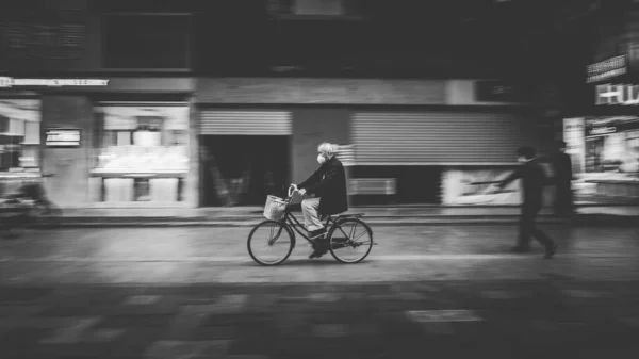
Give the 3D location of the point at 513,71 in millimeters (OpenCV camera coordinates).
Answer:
(5444, -3013, 13852)

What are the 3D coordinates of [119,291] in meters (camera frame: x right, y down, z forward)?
(-2.46, 1.38, 6.08)

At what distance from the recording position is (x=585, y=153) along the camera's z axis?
1464cm

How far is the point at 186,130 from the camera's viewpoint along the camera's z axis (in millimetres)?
14078

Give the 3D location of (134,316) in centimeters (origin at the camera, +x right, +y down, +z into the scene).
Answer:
(-187, 139, 500)

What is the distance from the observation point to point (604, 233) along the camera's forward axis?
1105 centimetres

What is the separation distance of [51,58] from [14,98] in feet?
5.34

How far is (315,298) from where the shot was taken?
5.70 metres

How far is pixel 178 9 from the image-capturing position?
45.0 ft

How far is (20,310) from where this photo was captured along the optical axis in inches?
206

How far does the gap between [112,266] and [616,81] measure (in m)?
12.5

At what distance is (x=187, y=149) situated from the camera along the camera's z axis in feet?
45.7

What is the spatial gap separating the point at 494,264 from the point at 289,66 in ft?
27.0

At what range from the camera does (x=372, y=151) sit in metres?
14.0

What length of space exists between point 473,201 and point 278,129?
233 inches

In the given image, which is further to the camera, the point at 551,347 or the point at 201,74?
the point at 201,74

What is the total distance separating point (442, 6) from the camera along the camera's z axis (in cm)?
1384

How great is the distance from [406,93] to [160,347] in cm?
1109

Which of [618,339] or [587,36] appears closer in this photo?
[618,339]

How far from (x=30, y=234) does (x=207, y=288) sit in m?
6.85
